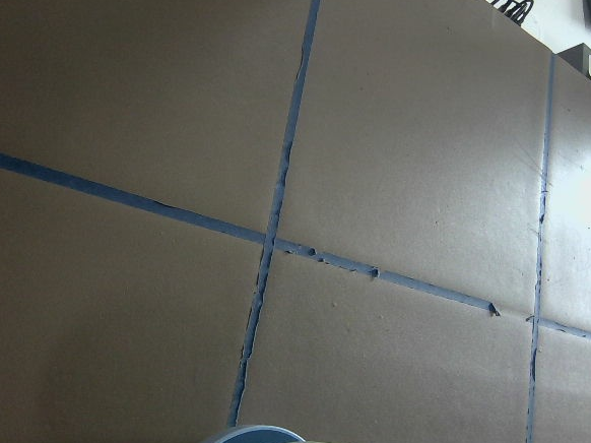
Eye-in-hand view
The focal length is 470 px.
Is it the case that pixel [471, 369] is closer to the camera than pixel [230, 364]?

No

